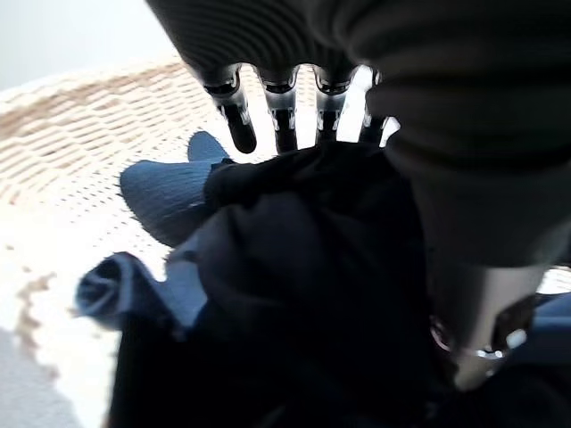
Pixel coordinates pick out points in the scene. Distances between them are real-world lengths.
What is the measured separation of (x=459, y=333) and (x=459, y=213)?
0.138ft

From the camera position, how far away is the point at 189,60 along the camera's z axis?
8.6cm

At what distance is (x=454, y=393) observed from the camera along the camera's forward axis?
0.095 meters

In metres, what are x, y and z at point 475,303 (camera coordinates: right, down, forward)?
(0.048, 0.019, 0.073)

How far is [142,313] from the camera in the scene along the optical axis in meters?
0.088

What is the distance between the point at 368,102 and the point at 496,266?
1.86 inches

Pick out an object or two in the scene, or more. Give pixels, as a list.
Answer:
- cloth [294,268]

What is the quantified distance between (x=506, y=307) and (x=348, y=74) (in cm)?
9.6

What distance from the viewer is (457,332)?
0.267ft

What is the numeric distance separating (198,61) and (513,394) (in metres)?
0.152

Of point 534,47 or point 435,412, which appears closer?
point 534,47

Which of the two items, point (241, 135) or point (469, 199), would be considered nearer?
point (469, 199)

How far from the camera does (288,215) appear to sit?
0.340 ft

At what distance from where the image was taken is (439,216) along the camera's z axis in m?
0.064

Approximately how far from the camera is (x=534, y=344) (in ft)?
0.312

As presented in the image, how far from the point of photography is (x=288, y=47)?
0.076m

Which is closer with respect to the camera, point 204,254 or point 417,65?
point 417,65

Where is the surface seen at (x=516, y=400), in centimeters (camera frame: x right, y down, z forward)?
(7.7, 5.9, 9.5)
